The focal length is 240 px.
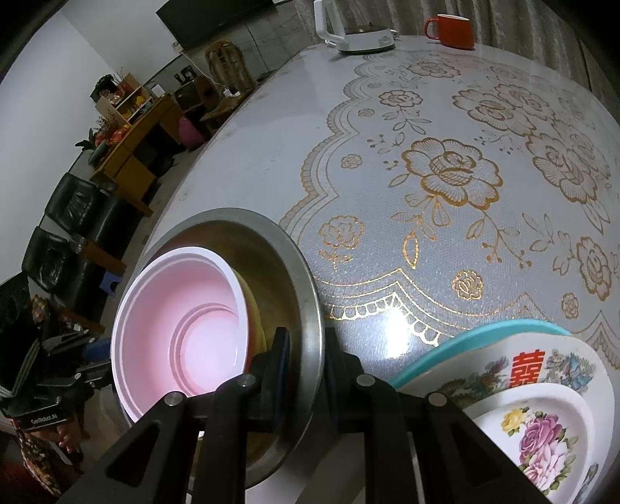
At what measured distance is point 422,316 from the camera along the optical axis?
130 mm

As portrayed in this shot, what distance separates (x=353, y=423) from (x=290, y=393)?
0.034 m

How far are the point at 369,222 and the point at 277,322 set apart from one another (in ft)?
0.327

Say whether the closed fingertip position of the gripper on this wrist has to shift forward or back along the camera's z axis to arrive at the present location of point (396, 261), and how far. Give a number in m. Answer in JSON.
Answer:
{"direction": "forward", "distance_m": 0.020}

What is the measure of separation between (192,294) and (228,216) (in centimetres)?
6.2

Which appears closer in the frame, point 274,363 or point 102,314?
point 274,363

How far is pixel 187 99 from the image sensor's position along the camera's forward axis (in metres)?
1.803

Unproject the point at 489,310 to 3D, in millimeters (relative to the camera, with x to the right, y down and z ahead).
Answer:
(115, 24, 114)

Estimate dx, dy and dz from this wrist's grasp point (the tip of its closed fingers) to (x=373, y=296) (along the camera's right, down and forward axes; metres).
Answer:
(0.042, -0.021, 0.016)

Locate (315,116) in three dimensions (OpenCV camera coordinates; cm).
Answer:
(1.4, -19.6, 25.7)

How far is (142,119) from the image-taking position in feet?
5.607

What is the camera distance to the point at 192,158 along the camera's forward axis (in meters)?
2.210

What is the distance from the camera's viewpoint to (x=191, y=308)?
16.0 cm

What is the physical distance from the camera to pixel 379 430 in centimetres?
5.3

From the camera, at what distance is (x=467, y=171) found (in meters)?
0.155

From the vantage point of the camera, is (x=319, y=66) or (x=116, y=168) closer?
(x=319, y=66)

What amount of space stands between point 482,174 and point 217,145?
0.349 meters

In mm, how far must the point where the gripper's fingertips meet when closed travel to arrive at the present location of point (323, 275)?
49

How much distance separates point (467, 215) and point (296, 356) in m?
0.152

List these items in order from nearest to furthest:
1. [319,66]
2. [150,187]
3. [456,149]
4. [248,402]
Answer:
[248,402]
[456,149]
[319,66]
[150,187]

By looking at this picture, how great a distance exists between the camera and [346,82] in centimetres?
28.1

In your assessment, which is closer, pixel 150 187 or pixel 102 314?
pixel 102 314

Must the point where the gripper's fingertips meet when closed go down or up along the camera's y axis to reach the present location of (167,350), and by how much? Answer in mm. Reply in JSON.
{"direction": "down", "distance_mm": 23}

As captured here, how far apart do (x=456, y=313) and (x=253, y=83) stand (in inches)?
91.05

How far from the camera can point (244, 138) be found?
0.959 feet

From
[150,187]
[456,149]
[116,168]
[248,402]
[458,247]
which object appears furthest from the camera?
[150,187]

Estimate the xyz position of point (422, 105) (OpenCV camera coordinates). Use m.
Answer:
(0.140, -0.196, 0.207)
